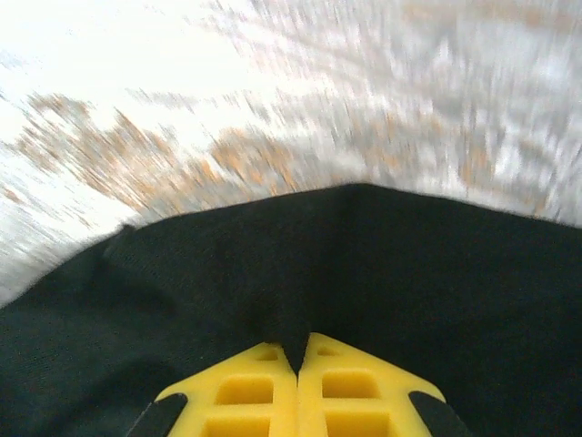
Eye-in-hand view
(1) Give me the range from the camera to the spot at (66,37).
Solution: The camera sees the spot at (66,37) at a depth of 0.122 m.
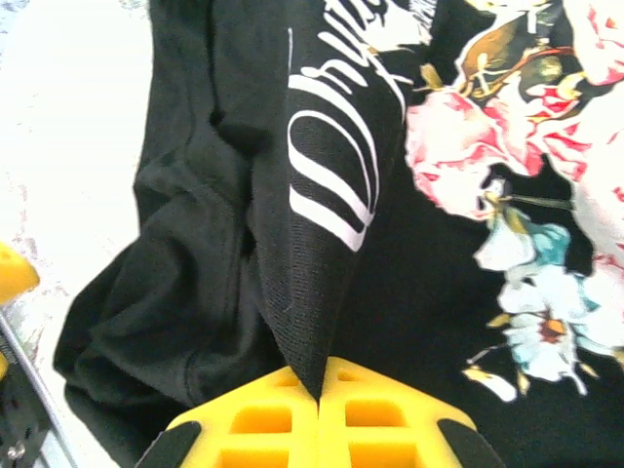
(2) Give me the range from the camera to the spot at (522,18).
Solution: The camera sees the spot at (522,18) at a depth of 0.154 m.
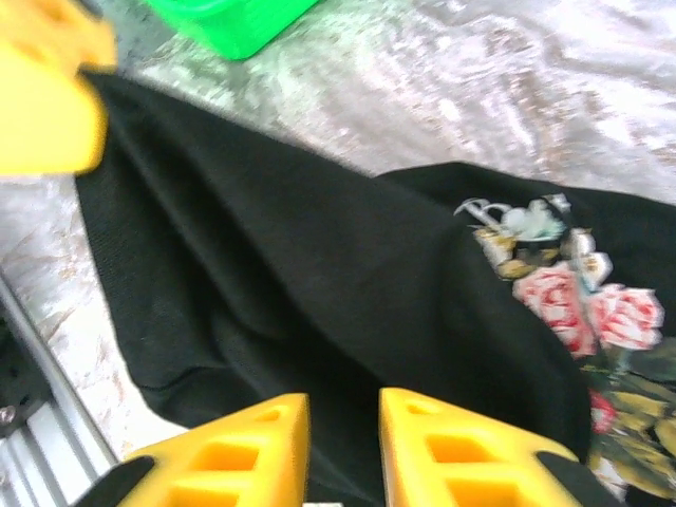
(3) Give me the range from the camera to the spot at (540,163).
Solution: The camera sees the spot at (540,163) at a depth of 0.380 m.
